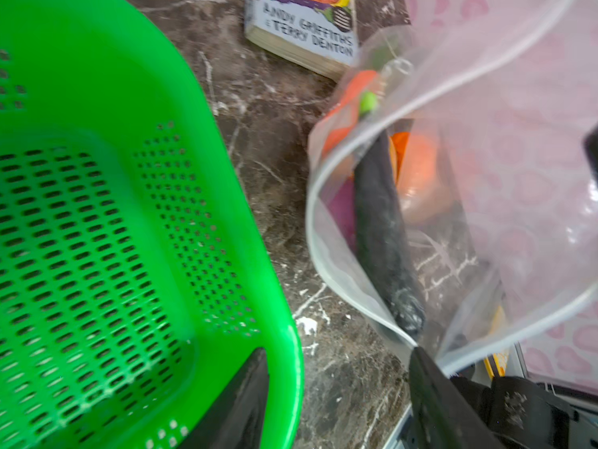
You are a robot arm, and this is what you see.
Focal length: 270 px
Input: In this picture, the dark eggplant at pixel (378, 218) is left of the gripper or right?
Output: Pretty sure it's right.
Input: Advance the TCP 0.04 m along its approach direction: would it remain short of the dark eggplant at pixel (378, 218)? Yes or no?
Output: Yes.
